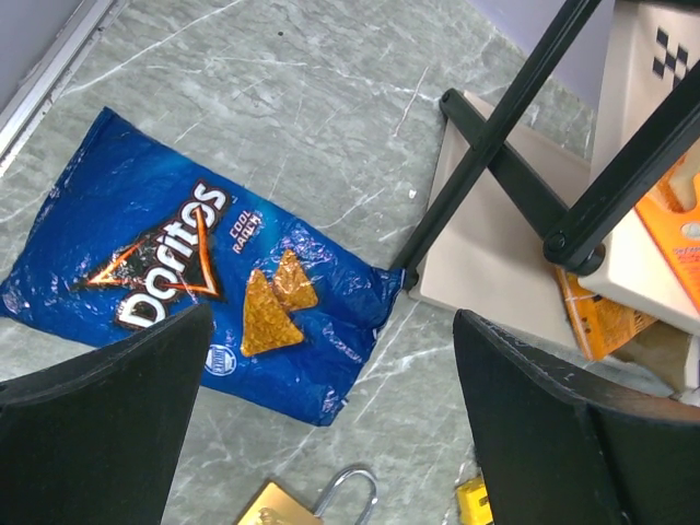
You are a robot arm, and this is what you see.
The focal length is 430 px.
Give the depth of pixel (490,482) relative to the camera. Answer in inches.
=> The depth is 4.3 in.
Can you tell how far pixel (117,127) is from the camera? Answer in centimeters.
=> I'd say 35.2 cm.
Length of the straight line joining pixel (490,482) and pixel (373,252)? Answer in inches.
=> 13.7 in or so.
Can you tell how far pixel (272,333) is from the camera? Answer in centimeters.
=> It's roughly 37.2 cm from the lens.
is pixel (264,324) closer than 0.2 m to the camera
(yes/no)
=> No
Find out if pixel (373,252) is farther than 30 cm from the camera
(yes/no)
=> Yes
